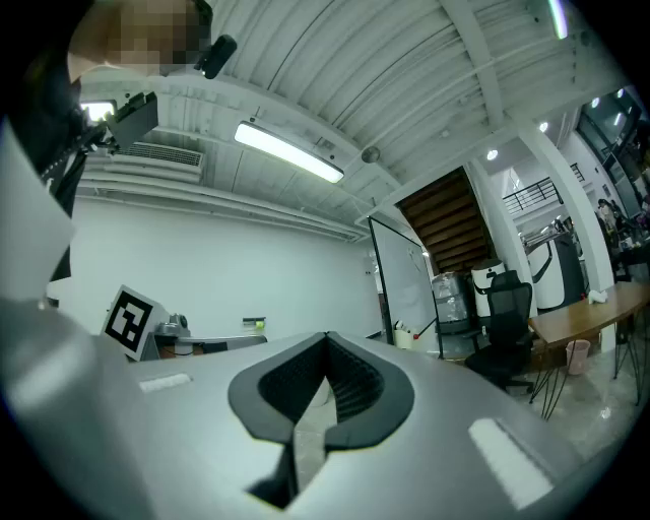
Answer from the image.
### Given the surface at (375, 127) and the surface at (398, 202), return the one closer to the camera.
the surface at (375, 127)

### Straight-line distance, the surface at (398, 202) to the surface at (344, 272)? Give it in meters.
1.71 metres

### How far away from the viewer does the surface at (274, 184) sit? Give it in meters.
2.05 metres

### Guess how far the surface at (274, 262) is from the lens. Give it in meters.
2.35 metres

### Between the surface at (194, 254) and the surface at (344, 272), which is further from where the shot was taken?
the surface at (344, 272)

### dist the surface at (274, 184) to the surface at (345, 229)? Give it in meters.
1.47 metres

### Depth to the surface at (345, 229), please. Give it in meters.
2.85 metres

